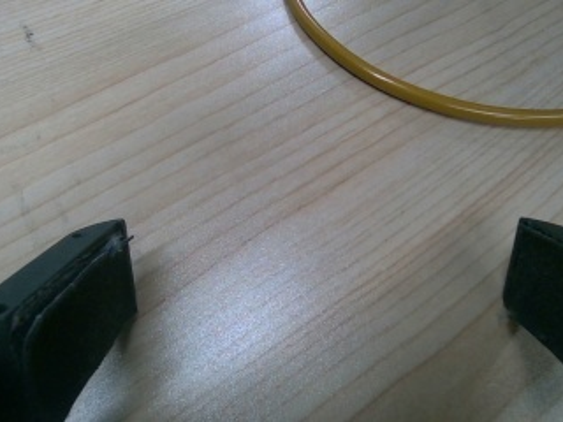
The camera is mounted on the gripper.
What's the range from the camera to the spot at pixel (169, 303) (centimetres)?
9.5 cm.

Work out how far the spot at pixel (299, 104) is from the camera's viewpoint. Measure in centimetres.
12.4 cm.

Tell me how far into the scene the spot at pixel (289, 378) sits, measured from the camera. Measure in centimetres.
8.8 cm.

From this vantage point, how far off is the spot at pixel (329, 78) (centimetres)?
12.9 cm.

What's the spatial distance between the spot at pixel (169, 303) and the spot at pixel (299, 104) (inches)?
2.9 in.

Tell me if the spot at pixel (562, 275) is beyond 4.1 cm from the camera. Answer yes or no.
Yes.

